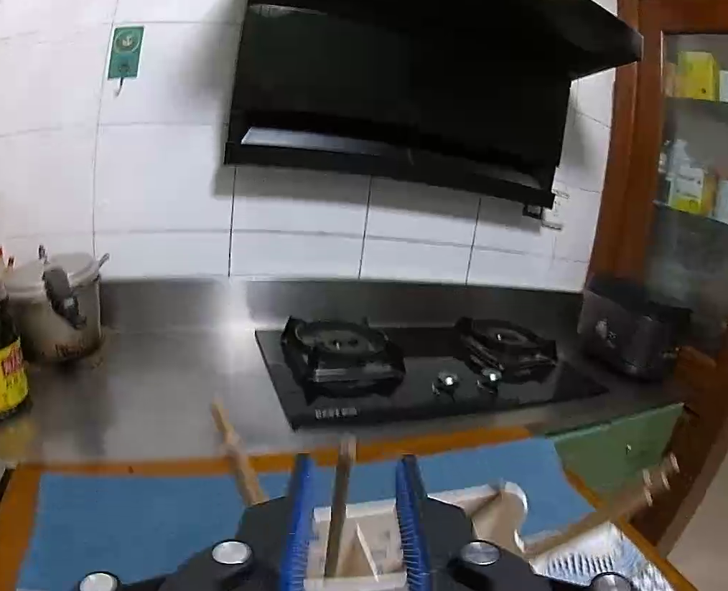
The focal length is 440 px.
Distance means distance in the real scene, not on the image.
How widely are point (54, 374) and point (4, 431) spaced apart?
20.0 centimetres

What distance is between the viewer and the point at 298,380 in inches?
31.78

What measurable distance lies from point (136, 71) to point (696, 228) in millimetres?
1566

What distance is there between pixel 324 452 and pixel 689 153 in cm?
139.1

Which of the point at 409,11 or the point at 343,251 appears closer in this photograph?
the point at 409,11

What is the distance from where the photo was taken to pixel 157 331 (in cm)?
95.0

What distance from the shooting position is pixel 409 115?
97.9 centimetres

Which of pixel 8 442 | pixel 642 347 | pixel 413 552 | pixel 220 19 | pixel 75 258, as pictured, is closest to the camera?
pixel 413 552

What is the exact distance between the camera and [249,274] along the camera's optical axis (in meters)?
1.036

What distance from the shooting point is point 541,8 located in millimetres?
768

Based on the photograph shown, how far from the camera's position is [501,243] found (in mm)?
1263

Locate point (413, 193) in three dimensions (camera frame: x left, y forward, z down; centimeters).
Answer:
(-12.8, 112.4, -26.7)

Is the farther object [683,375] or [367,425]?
[683,375]

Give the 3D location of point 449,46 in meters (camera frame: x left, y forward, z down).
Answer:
(-0.206, 0.942, -0.610)

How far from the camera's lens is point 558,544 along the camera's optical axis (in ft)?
0.766

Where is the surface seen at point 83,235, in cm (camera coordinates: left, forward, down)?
(63.3, 86.0, -15.7)

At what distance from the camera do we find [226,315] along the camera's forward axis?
101.5 centimetres

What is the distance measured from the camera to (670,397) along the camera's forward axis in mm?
987

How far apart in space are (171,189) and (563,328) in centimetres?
119.8

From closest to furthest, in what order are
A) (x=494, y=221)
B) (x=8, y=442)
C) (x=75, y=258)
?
(x=8, y=442)
(x=75, y=258)
(x=494, y=221)

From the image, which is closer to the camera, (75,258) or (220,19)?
(75,258)

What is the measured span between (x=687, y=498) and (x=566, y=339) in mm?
679

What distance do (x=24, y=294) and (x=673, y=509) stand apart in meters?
1.783
